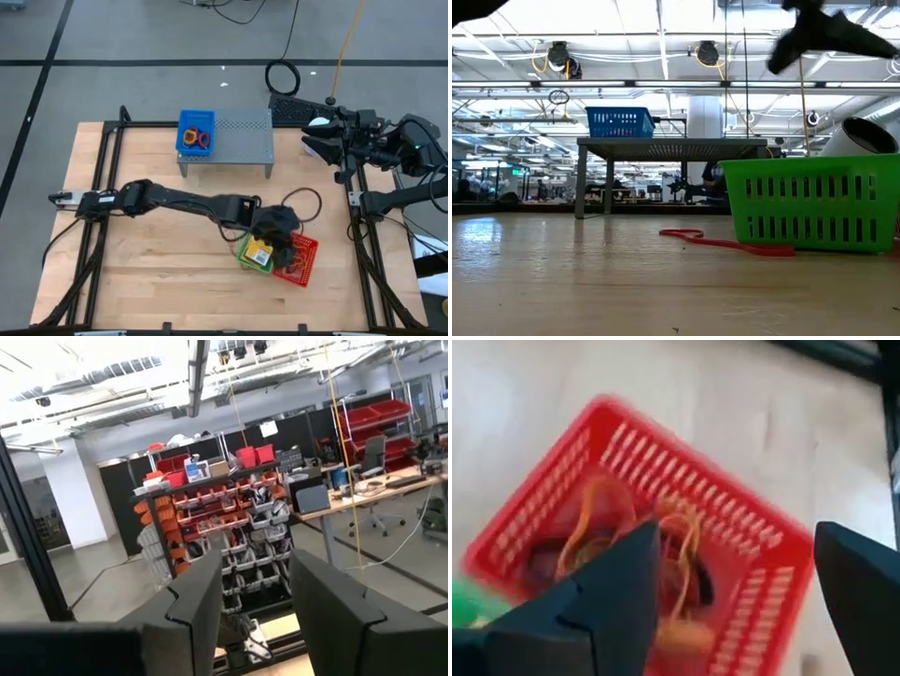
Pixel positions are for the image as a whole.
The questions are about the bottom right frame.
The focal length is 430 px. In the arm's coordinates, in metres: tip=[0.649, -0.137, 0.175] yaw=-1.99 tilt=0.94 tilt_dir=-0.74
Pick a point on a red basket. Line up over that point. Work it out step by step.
Red basket: pixel (744, 555)
Spot straight below the gripper: (607, 627)
Gap right in the image ~ 0.073 m
Gap up in the image ~ 0.042 m
Image right, in the arm's axes = (cos(yaw), sin(yaw)) = (cos(-1.99), sin(-1.99)) = (-0.407, -0.913)
Image up, in the arm's axes = (-sin(yaw), cos(yaw)) = (0.913, -0.407)
Move = gap right * image right + gap up * image up = 0.073 * (-0.407, -0.913) + 0.042 * (0.913, -0.407) = (0.009, -0.084) m
Target = tip + move = (0.649, -0.137) + (0.009, -0.084) = (0.658, -0.221) m
Length of the move = sqrt(0.009**2 + (-0.084)**2) = 0.084 m
Lined up before moving (within 0.02 m)? 0.084 >= 0.02, so no
